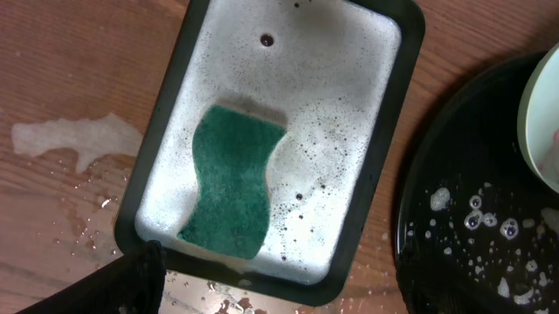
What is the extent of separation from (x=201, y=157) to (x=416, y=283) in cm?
19.5

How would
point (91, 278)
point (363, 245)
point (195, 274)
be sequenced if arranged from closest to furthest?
point (91, 278), point (195, 274), point (363, 245)

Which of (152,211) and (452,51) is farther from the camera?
(452,51)

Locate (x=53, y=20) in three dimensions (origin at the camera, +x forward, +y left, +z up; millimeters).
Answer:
(234, 190, 115)

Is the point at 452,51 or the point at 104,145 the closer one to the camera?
the point at 104,145

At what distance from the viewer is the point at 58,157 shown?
237 mm

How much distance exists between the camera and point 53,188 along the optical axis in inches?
9.32

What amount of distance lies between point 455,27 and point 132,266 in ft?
1.119

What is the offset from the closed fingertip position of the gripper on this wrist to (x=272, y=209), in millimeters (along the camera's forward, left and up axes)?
(155, 7, -12)

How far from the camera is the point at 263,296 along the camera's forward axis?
0.264 meters

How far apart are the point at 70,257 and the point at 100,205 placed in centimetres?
5.1

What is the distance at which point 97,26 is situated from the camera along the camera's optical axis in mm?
239

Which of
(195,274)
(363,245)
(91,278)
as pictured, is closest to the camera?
(91,278)

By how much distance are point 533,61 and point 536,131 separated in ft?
0.228

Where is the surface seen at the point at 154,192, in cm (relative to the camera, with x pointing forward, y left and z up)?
(23.6, 10.6, -2.9)

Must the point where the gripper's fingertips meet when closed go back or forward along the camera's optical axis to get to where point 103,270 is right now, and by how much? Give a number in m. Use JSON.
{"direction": "back", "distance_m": 0.025}

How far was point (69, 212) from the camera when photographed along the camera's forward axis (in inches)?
9.41

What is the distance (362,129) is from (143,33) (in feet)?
0.693

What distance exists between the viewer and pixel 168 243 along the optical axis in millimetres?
238

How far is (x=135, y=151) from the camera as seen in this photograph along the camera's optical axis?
0.806 feet

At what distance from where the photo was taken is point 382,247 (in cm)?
27.9

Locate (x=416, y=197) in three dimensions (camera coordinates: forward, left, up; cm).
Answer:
(27.7, -13.2, -3.9)

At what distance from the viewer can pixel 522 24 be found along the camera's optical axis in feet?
0.967

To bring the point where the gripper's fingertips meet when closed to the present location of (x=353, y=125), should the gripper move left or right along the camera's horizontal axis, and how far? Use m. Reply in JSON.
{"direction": "right", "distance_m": 0.066}

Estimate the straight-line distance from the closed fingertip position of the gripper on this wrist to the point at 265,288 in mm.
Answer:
161

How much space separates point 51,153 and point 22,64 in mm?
77

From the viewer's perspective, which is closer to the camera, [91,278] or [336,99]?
[91,278]
